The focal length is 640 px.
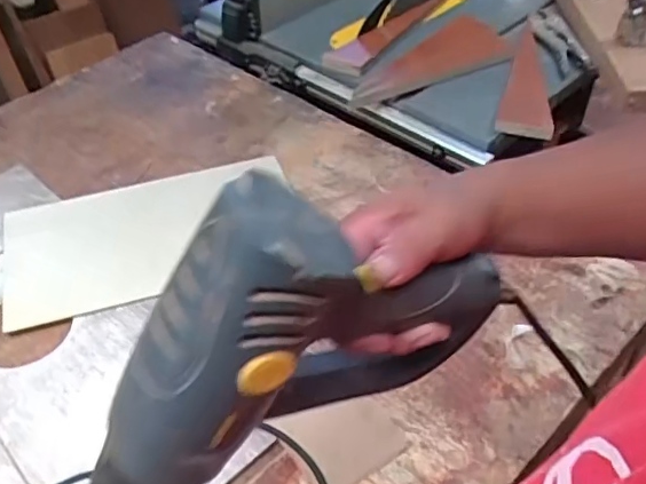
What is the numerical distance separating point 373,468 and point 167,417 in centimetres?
33.7

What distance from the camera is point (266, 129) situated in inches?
38.93

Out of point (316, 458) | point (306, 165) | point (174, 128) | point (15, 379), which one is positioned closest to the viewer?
point (316, 458)

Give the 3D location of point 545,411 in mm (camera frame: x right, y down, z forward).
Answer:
(216, 166, 623)

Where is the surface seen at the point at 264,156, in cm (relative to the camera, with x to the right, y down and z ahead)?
(-8.7, -12.2, 93.3)

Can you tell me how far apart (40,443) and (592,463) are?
526mm

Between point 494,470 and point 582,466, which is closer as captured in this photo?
point 582,466

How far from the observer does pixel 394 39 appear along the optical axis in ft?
3.73

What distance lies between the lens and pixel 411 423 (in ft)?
2.02

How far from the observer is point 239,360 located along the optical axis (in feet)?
0.92

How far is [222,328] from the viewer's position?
0.27 m

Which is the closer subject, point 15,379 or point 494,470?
point 494,470

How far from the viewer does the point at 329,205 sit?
86.9cm

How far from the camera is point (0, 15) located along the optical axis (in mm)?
1823

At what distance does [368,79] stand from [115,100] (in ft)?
1.37

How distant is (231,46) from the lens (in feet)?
3.91

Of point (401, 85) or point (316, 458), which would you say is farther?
point (401, 85)

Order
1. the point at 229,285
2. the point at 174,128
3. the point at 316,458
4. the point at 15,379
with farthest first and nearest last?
the point at 174,128 > the point at 15,379 > the point at 316,458 > the point at 229,285

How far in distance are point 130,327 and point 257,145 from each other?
0.36 meters

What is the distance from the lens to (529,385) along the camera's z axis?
64.9 cm

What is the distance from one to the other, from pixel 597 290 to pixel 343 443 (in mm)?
352

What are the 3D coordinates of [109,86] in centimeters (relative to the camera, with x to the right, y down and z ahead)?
(-37.1, -26.7, 111.1)

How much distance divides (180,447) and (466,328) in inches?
7.33
